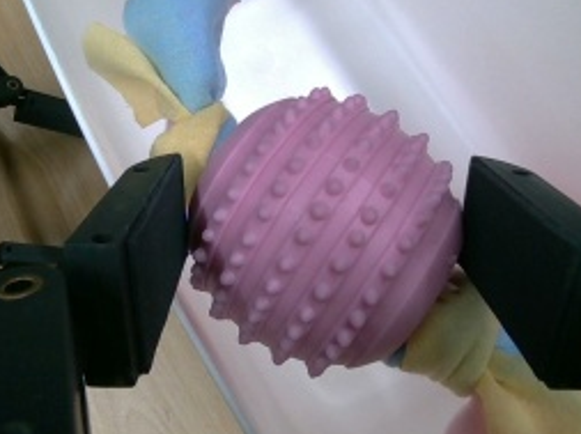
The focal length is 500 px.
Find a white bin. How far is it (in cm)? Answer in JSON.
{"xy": [533, 19], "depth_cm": 21.1}
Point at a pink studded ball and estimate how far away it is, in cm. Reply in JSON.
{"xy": [327, 210], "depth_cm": 8.6}
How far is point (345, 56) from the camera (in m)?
0.297
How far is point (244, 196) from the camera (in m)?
0.090
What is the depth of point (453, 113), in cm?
28.1
